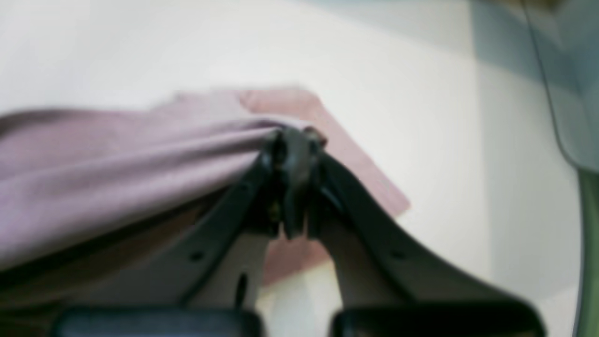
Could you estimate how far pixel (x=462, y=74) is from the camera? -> 12.9 in
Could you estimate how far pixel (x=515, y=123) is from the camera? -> 12.2 in
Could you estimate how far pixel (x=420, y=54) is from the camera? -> 12.9 in
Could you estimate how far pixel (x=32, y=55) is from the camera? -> 9.4 in
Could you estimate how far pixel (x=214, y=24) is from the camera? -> 11.4 in
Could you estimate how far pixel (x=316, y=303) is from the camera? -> 8.4 in
